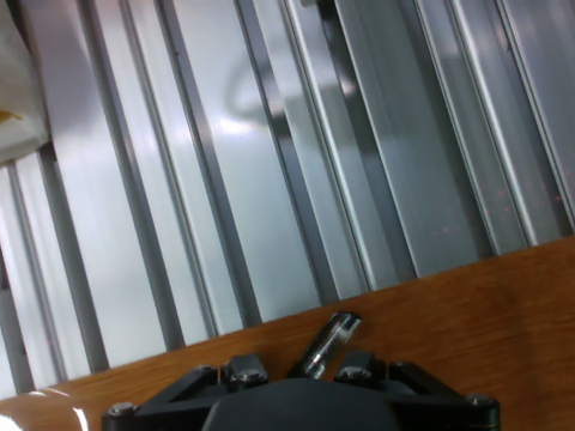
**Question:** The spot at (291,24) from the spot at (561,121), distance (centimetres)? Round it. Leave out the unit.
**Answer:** 14

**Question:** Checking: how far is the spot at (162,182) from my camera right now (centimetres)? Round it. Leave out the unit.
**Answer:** 28

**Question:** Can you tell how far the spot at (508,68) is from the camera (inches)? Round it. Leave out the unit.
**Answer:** 10

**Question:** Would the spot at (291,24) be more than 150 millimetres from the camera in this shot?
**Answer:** yep

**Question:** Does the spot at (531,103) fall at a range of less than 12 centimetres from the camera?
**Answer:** nope

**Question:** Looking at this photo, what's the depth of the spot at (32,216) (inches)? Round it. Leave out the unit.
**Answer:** 11

